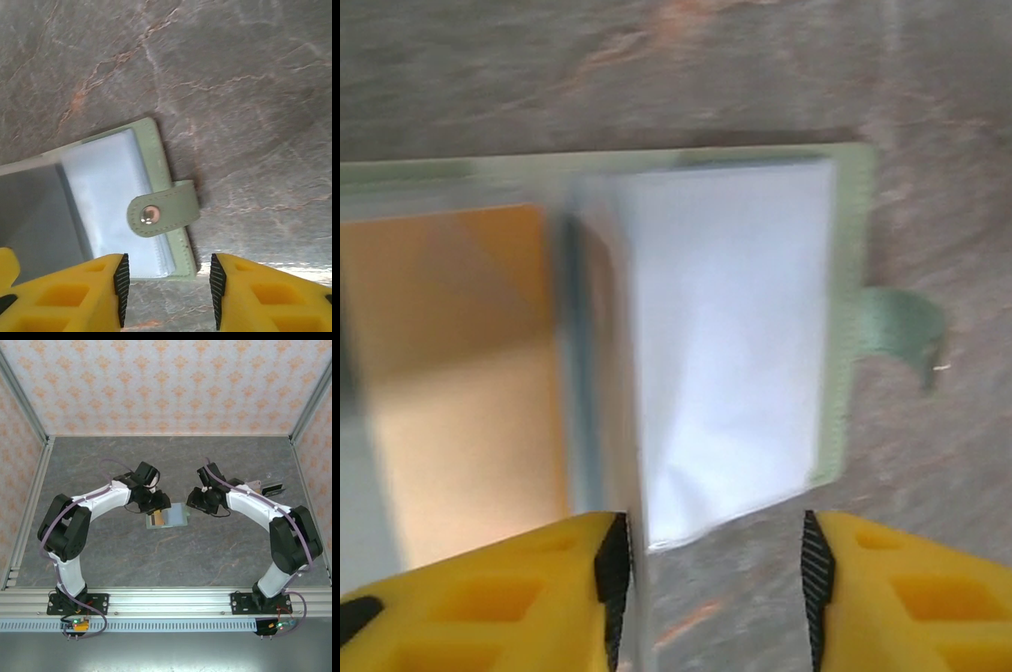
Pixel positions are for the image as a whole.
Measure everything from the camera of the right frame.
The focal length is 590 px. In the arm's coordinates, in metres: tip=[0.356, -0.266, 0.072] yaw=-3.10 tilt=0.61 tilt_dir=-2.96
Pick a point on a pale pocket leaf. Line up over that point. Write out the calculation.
Pale pocket leaf: pixel (721, 341)
Going straight down, the gripper lands at: (588, 410)
Gap right in the picture: about 0.034 m
Gap up in the picture: about 0.009 m
Picture right, in the arm's axes = (cos(yaw), sin(yaw)) = (cos(-3.10), sin(-3.10)) = (-0.999, -0.042)
Picture up, in the arm's axes = (-sin(yaw), cos(yaw)) = (0.042, -0.999)
Move = gap right * picture right + gap up * picture up = 0.034 * (-0.999, -0.042) + 0.009 * (0.042, -0.999) = (-0.034, -0.010) m
Target = tip + move = (0.356, -0.266) + (-0.034, -0.010) = (0.322, -0.276) m
Distance to move = sqrt((-0.034)^2 + (-0.010)^2) = 0.035 m
Lined up before moving (within 0.02 m)? 0.035 >= 0.02, so no
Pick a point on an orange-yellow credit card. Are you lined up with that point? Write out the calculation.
Orange-yellow credit card: pixel (446, 387)
Going straight down, the gripper lands at: (588, 410)
Gap right in the picture: about -0.028 m
Gap up in the picture: about 0.014 m
Picture right, in the arm's axes = (cos(yaw), sin(yaw)) = (cos(-3.10), sin(-3.10)) = (-0.999, -0.042)
Picture up, in the arm's axes = (-sin(yaw), cos(yaw)) = (0.042, -0.999)
Move = gap right * picture right + gap up * picture up = -0.028 * (-0.999, -0.042) + 0.014 * (0.042, -0.999) = (0.029, -0.013) m
Target = tip + move = (0.356, -0.266) + (0.029, -0.013) = (0.385, -0.279) m
Distance to move = sqrt(0.029^2 + (-0.013)^2) = 0.032 m
Lined up (within 0.02 m)? 0.032 >= 0.02, so no
